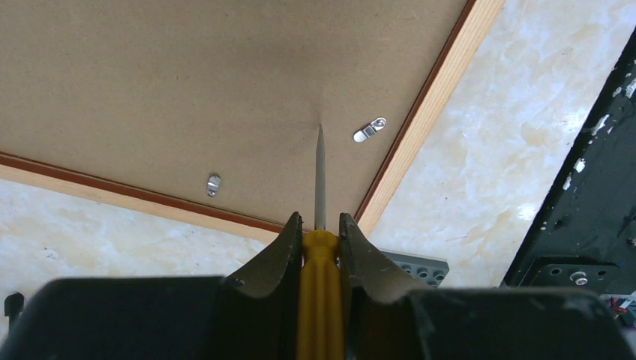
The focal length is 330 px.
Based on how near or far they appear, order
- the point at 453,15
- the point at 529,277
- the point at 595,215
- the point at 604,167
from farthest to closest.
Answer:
the point at 529,277 → the point at 595,215 → the point at 604,167 → the point at 453,15

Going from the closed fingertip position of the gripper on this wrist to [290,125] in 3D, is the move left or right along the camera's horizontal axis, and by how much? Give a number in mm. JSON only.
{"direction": "left", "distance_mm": 22}

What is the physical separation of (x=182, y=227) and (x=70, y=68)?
147mm

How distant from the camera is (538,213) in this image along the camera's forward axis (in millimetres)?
269

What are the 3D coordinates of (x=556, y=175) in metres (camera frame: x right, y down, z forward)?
(0.176, -0.003, 0.242)

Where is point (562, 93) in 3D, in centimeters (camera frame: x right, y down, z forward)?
(15.2, -5.5, 20.5)

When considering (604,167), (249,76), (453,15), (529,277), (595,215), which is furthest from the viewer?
(529,277)

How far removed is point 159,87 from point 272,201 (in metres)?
0.111

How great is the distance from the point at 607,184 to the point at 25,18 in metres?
0.397

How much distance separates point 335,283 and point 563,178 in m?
0.233

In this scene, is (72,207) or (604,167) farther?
(72,207)

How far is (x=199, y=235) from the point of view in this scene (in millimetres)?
294

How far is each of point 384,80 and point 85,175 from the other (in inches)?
9.14

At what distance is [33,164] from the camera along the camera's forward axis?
24.2 cm

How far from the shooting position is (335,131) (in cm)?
21.7

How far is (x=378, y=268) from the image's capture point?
0.084 metres

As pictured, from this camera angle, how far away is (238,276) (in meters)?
0.080

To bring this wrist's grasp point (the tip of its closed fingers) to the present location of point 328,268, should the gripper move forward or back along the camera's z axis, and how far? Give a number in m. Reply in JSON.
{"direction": "back", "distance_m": 0.049}

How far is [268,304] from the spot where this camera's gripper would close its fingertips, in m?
0.084

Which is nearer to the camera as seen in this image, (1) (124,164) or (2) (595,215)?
(1) (124,164)

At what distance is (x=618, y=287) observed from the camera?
30.5 centimetres

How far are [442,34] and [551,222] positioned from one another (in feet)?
0.627

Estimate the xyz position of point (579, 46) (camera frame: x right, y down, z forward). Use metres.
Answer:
(0.150, -0.078, 0.188)

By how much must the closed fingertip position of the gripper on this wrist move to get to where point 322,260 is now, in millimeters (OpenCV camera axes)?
(0, 6, -47)

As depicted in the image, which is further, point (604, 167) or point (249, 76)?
point (604, 167)

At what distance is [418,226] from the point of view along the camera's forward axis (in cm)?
27.8

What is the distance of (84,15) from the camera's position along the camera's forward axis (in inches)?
7.01
